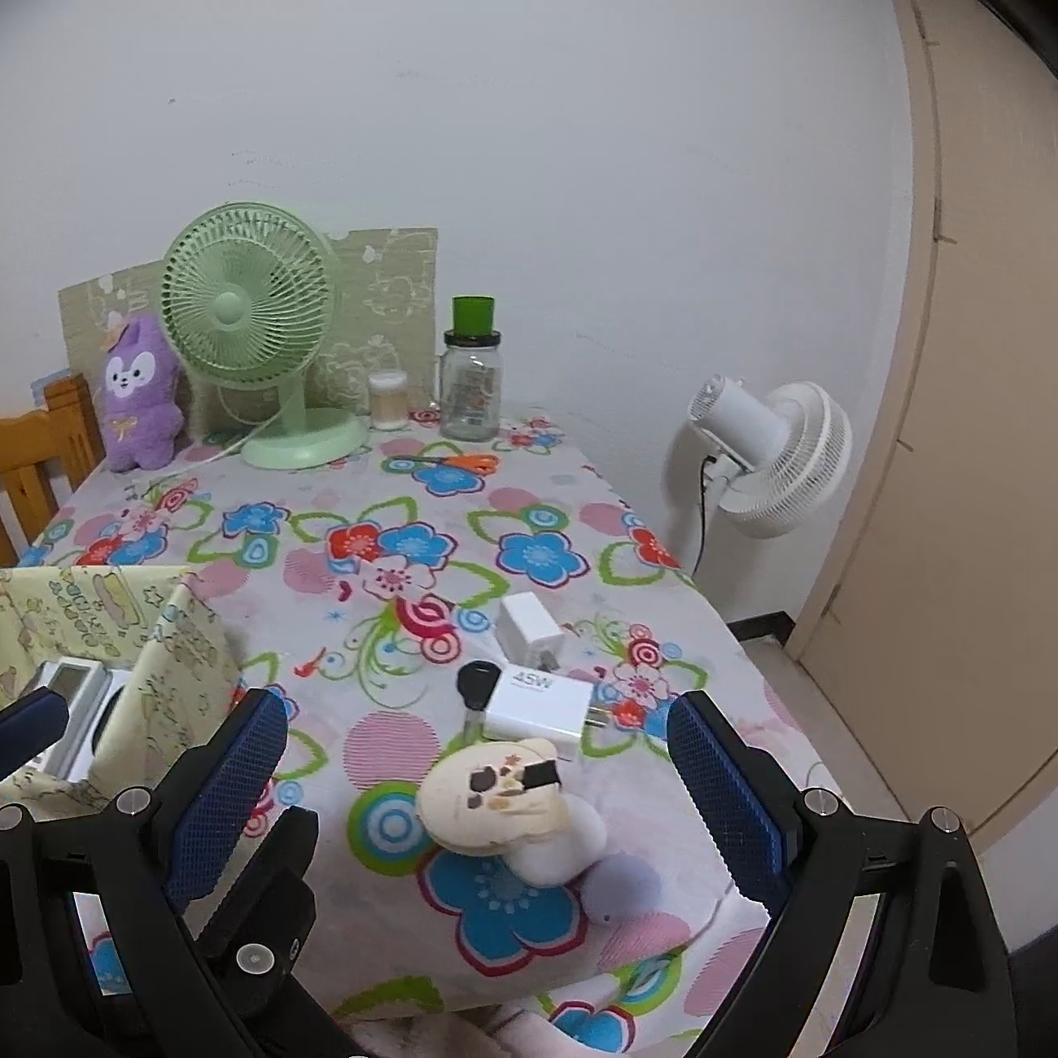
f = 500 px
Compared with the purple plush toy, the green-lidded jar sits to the right in the photo.
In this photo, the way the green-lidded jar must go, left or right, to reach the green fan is left.
